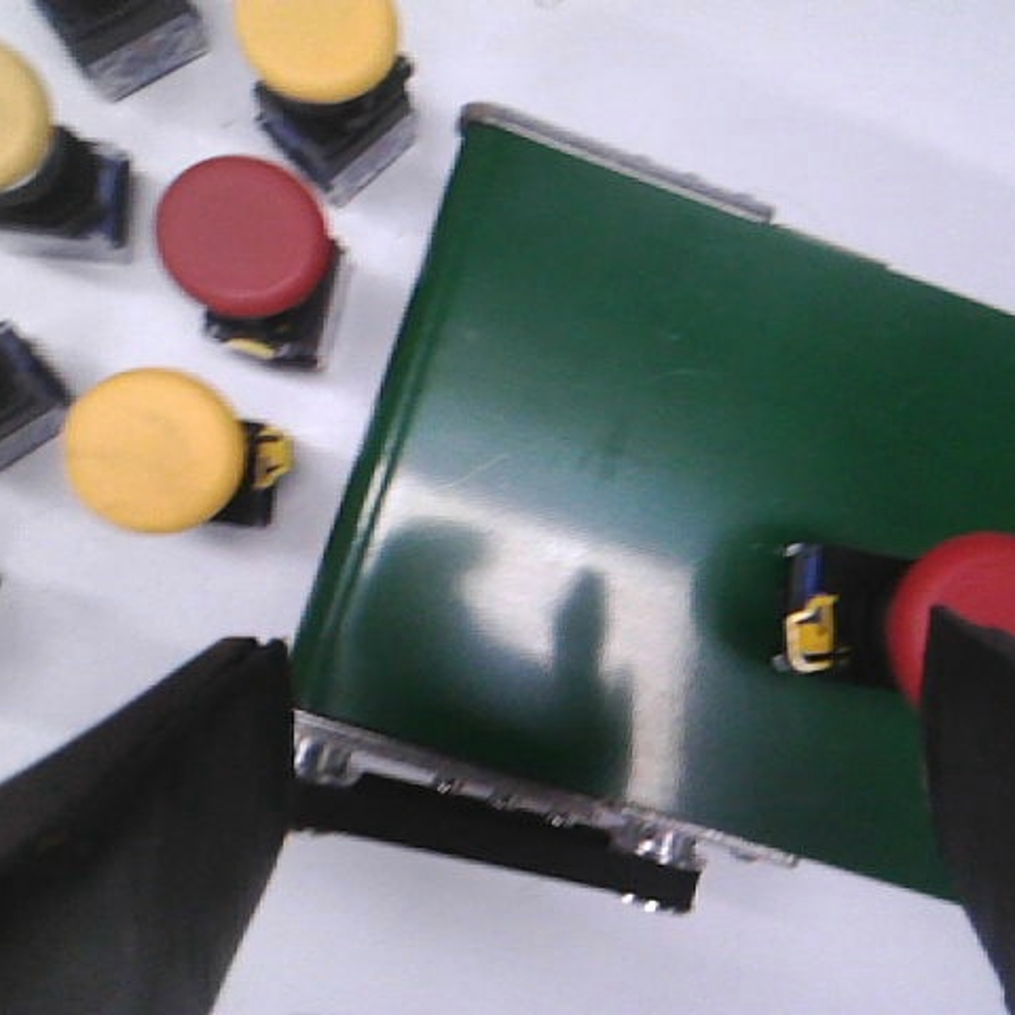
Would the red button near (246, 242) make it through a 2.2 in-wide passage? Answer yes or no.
Yes
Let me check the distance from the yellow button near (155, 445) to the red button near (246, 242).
Roughly 2 in.
